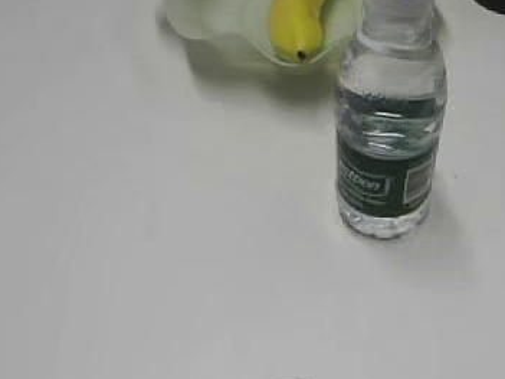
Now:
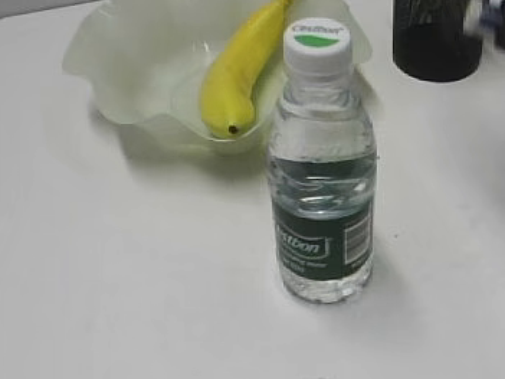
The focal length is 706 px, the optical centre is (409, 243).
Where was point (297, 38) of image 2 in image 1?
out of view
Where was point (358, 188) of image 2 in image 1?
[427, 129]
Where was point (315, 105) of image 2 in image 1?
[392, 44]
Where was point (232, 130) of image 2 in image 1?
[300, 55]
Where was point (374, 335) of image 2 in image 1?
[425, 275]
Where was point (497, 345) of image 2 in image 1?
out of view
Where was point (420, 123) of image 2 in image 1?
[489, 58]
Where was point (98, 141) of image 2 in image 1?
[165, 52]
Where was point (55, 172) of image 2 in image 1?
[123, 80]
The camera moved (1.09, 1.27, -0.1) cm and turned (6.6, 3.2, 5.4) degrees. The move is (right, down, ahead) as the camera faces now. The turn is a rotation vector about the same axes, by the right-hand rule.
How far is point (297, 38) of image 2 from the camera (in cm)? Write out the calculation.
Same point in image 1: out of view, so can't triangulate
Estimated depth ≈ 31.8 cm
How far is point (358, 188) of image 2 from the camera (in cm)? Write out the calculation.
Same point in image 1: (427, 129)
Lens distortion: small
Corrected for the turn = (427, 129) rotated by (-6.6, -3.2, -5.4) degrees = (381, 212)
Shift in y = 212 - 188 = 24 px
Pixels from centre = 212 - 243 = -31 px
Depth = (focal length · move down - pixels from centre · move ahead) / shift = (706 · 1.27 - (-31) · (-0.1)) / 24 = (896.62 - 3.1) / 24 = 893.52 / 24 = 37.2 cm
